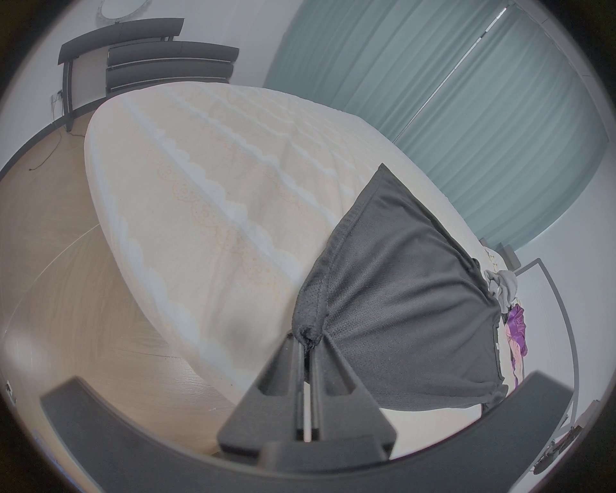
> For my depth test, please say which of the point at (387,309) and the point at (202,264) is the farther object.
the point at (387,309)
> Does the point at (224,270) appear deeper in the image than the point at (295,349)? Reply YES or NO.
YES
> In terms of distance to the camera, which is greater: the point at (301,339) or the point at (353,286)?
the point at (353,286)
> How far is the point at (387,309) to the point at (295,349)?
0.097 m
